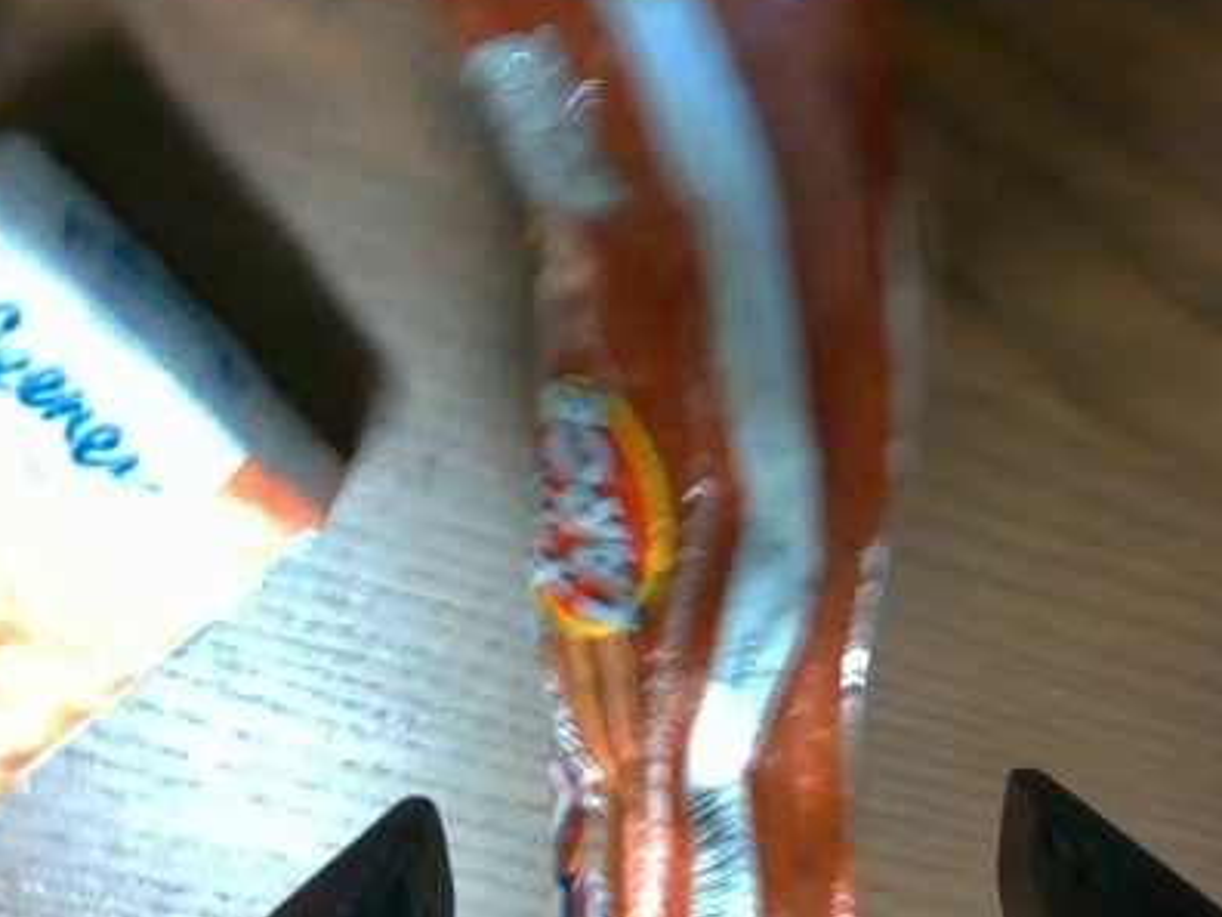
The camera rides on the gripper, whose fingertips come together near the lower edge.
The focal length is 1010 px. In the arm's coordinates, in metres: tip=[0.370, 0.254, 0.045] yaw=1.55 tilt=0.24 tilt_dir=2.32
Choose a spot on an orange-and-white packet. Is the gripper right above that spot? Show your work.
Orange-and-white packet: at (23, 473)
Spot straight below the gripper: (633, 648)
Error right in the picture ≈ -0.065 m
Error up in the picture ≈ 0.035 m
Picture right, in the arm's axes = (cos(yaw), sin(yaw)) = (cos(1.55), sin(1.55)) = (0.021, 1.000)
Picture up, in the arm's axes = (-sin(yaw), cos(yaw)) = (-1.000, 0.021)
Move = error right × picture right + error up × picture up = -0.065 × (0.021, 1.000) + 0.035 × (-1.000, 0.021) = (-0.036, -0.064) m
Target = tip + move = (0.370, 0.254) + (-0.036, -0.064) = (0.334, 0.190) m
Distance to move = √((-0.036)² + (-0.064)²) = 0.073 m
Lined up (within 0.02 m)? 0.073 ≥ 0.02, so no
